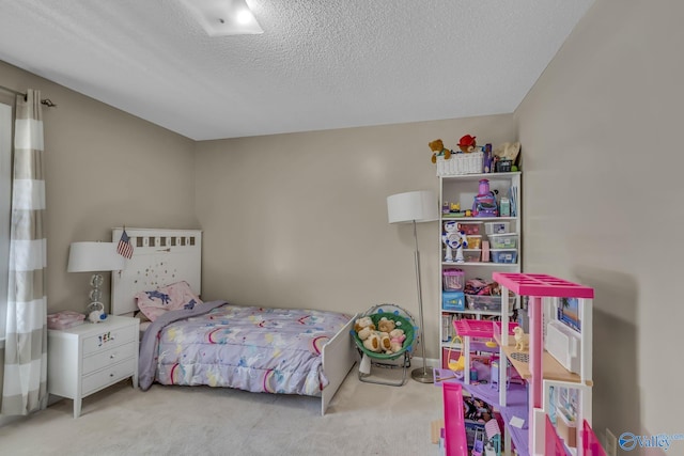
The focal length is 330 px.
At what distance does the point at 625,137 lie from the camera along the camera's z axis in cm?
129

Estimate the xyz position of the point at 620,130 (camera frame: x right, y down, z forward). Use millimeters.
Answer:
(1129, -394, 1326)

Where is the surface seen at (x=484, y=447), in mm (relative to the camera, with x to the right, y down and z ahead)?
(809, 1248, 1854)

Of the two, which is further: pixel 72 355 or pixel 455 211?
pixel 455 211

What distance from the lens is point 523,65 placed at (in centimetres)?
226

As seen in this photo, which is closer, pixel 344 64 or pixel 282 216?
pixel 344 64

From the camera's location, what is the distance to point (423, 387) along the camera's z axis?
286 cm

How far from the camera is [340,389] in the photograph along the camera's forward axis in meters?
2.80

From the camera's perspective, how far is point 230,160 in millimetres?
4004

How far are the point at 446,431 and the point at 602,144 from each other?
1.61 metres

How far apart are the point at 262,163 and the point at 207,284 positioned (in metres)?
1.64

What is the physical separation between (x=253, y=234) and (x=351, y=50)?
2.45 m

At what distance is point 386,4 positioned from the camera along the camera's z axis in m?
1.68

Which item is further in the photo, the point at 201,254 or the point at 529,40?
the point at 201,254

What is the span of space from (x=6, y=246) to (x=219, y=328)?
5.21ft

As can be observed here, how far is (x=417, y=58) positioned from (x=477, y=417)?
2304 mm

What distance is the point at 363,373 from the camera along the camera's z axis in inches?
119

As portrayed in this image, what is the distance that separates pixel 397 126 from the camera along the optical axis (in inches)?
135

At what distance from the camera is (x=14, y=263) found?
2.24 m

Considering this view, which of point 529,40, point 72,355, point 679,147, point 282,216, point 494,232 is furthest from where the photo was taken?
point 282,216

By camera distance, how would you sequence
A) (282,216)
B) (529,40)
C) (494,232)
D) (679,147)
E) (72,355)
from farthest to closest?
1. (282,216)
2. (494,232)
3. (72,355)
4. (529,40)
5. (679,147)

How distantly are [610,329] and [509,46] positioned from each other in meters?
1.69

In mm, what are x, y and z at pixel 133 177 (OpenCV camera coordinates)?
(-2078, -500, 3252)
